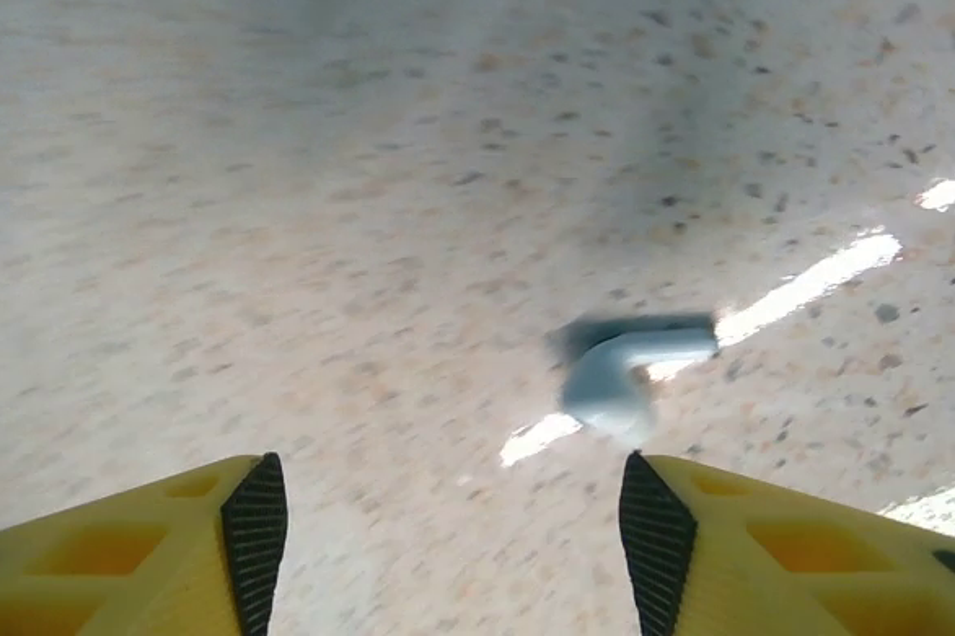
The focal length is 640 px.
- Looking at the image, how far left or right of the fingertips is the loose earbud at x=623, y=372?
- The left/right displacement of the loose earbud at x=623, y=372 relative to the tool tip is 36 millimetres to the right.
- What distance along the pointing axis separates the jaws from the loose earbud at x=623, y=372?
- Along the gripper's pointing direction, the loose earbud at x=623, y=372 lies ahead of the fingertips by 39 millimetres.
